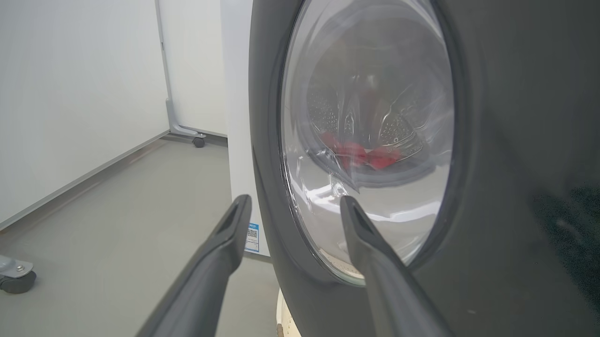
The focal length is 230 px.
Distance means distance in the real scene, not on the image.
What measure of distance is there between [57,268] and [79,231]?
117 mm

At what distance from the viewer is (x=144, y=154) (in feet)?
3.24

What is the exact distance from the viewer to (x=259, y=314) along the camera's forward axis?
1.608 ft

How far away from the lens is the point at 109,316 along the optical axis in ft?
1.46

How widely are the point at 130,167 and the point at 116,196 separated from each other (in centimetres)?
17.9

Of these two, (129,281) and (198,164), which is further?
(198,164)

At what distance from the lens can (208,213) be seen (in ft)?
2.41

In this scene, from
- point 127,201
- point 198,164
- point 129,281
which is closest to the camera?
point 129,281

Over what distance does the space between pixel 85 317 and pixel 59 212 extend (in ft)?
1.28

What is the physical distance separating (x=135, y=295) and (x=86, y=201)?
40.9 centimetres

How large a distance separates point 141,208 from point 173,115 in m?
0.50

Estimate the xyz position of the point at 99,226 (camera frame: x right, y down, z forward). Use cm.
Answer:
(-55.8, 18.3, 63.0)

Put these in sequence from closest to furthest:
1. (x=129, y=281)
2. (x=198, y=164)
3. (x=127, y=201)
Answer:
(x=129, y=281), (x=127, y=201), (x=198, y=164)

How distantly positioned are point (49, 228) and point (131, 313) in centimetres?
39.1

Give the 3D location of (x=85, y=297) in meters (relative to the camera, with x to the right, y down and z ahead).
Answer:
(-0.451, 0.289, 0.465)

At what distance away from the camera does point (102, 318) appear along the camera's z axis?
0.44 m

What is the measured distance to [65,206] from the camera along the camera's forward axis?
26.54 inches

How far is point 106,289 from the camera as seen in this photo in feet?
1.60

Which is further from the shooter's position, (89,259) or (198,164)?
(198,164)

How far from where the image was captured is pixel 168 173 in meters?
0.89

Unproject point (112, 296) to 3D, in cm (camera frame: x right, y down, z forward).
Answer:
(-40.0, 29.1, 47.9)

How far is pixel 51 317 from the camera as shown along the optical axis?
421mm

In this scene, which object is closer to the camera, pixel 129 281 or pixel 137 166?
pixel 129 281
